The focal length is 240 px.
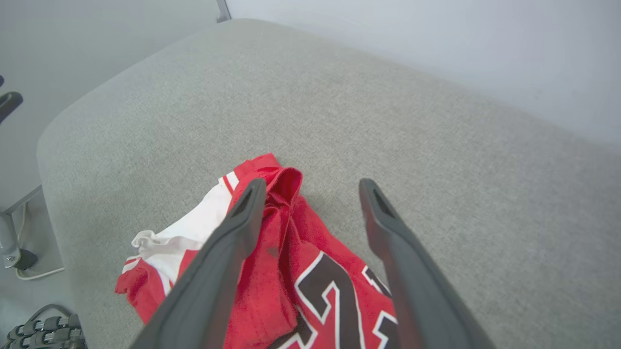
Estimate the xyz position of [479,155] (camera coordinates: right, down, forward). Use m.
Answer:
(0.174, -0.016, 0.237)

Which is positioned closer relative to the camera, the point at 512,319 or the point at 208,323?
the point at 208,323

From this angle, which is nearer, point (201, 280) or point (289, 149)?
point (201, 280)

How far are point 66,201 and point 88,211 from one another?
5.2 centimetres

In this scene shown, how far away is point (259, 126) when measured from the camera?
296mm

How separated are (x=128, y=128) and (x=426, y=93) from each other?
0.423 m

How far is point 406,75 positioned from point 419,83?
27mm

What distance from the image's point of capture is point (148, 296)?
195 millimetres

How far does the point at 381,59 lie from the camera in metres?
0.388

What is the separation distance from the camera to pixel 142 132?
0.327 m

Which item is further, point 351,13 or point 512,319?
point 351,13

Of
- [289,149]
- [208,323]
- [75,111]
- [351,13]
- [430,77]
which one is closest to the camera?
[208,323]

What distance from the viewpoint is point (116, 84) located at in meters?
0.438

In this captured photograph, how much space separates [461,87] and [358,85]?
0.143 metres

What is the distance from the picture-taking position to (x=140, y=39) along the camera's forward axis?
0.762m

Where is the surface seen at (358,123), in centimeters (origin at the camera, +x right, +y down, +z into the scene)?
(5.9, -5.8, 28.1)

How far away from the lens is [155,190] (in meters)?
0.266

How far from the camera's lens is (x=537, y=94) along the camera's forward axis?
373 millimetres

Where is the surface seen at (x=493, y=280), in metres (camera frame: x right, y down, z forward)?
(0.137, 0.081, 0.168)

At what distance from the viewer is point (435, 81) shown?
1.090ft

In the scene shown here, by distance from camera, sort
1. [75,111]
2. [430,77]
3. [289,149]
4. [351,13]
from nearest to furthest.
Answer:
[289,149] < [430,77] < [75,111] < [351,13]

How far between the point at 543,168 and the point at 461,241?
4.99 inches

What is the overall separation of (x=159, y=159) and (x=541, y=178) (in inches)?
16.36
